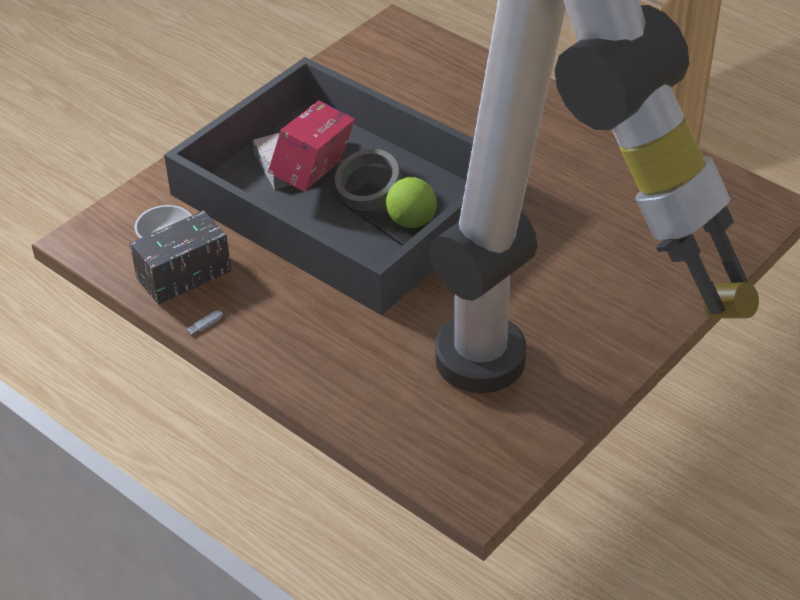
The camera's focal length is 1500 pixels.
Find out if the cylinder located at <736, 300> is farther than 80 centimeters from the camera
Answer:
Yes
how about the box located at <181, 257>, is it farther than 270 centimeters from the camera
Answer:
No
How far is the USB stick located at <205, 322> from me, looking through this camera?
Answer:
Looks like 199 centimeters.
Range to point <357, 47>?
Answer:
244 centimeters, roughly.
